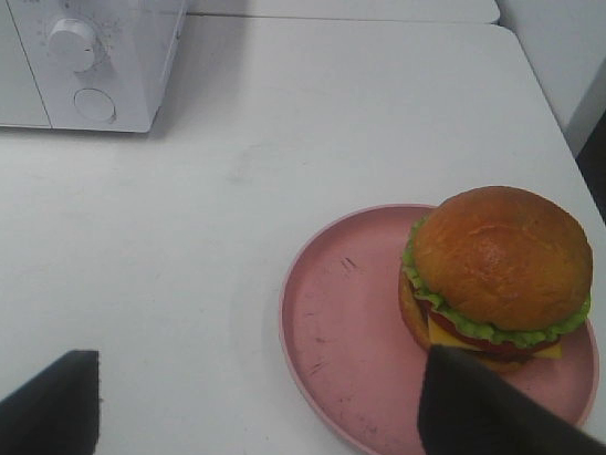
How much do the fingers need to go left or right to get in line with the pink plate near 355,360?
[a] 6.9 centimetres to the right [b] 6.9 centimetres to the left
a
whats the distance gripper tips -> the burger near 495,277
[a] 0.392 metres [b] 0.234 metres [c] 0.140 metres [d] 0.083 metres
b
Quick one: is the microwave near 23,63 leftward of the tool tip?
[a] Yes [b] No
a
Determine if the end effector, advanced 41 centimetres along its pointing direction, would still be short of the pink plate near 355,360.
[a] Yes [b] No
b
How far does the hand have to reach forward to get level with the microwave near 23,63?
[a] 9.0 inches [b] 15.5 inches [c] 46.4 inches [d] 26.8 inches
b
